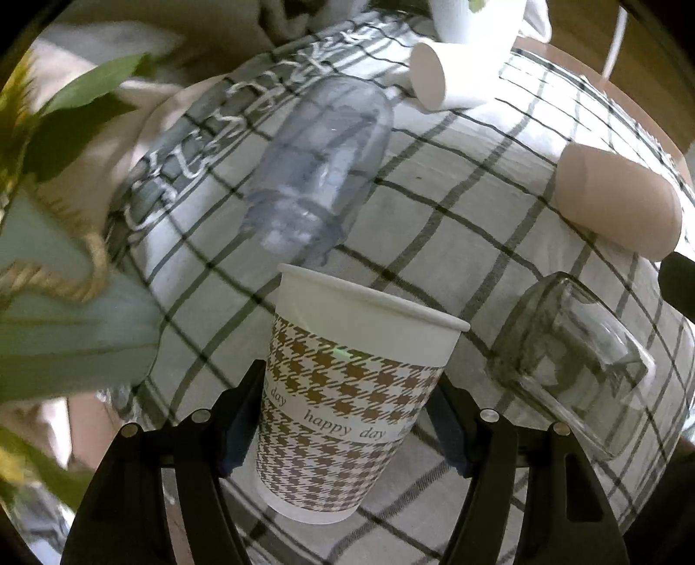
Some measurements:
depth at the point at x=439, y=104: 17.4 centimeters
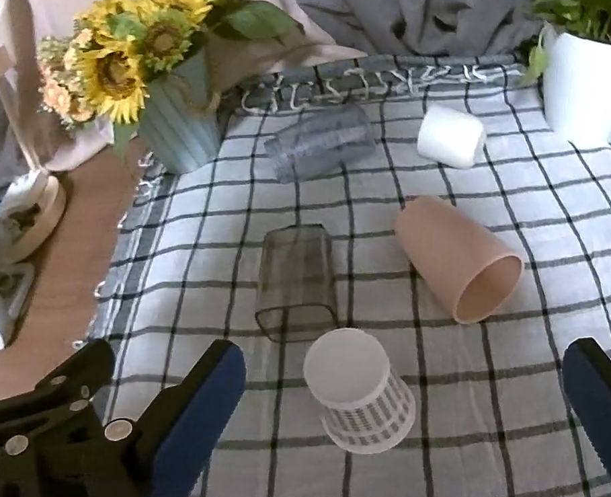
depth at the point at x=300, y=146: 46.3 centimeters
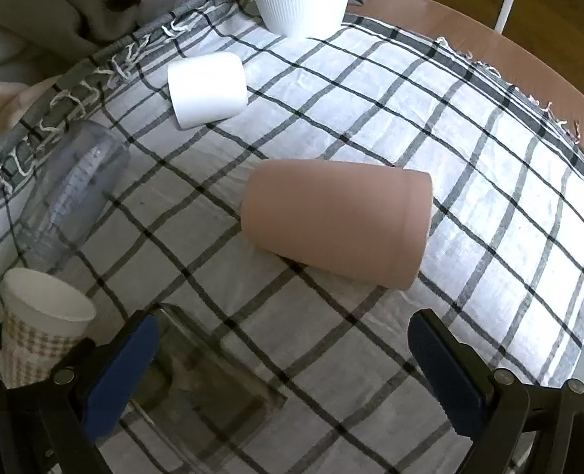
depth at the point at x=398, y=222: 14.9 centimeters
